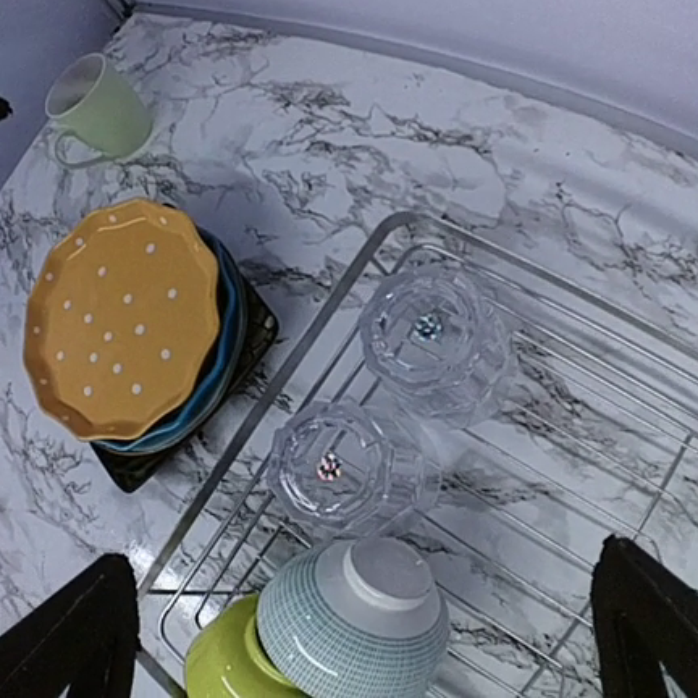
Which way should I slide the picture under the crop box to centre the lime green bowl at pixel x=227, y=661, right or left? Answer: right
Which side edge, right or left, would the lime green bowl at pixel x=227, y=661 leave the frame through if it took the shortest horizontal path out? Answer: left
